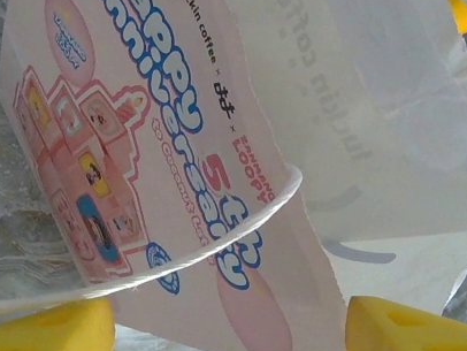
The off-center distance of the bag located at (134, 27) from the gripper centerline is 35 millimetres to the left.
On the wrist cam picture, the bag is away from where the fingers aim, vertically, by 43 millimetres up.
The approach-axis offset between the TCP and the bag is 97 millimetres.
